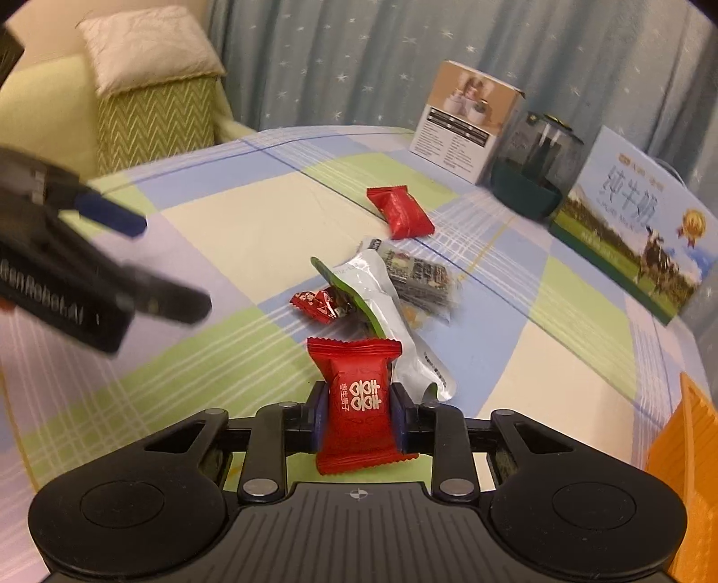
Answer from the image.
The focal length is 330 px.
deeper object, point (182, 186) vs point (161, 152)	point (161, 152)
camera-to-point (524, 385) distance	21.2 cm
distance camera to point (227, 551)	3.9 cm
